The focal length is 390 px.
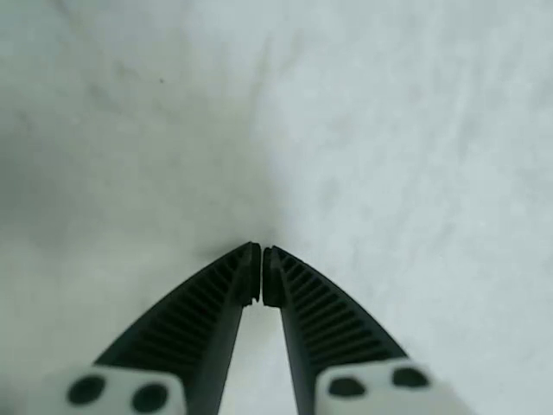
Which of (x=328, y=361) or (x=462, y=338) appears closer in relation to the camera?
(x=328, y=361)

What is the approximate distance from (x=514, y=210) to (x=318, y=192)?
6.4 cm

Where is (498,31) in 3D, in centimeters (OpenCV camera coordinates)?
(6.5, -4.9, 11.3)

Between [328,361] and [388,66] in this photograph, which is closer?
[328,361]

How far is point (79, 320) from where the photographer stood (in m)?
0.134

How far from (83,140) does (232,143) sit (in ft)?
0.145

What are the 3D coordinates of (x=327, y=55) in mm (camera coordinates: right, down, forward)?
(16, -42, 113)

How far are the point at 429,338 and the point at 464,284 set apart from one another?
2.3cm

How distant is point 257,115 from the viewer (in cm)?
11.7

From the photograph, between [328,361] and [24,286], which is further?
[24,286]

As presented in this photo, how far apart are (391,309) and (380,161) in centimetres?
5.3

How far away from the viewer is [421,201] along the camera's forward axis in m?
0.127

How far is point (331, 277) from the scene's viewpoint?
13.4 cm

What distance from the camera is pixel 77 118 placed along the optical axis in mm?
115

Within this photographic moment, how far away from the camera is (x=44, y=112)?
11.4cm

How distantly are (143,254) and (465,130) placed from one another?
0.357 feet

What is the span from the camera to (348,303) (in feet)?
0.324

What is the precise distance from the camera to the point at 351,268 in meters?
0.133

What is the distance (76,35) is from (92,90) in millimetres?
15

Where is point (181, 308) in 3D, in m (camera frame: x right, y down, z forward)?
(-0.022, 0.026, 0.097)

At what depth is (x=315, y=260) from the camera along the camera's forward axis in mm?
132
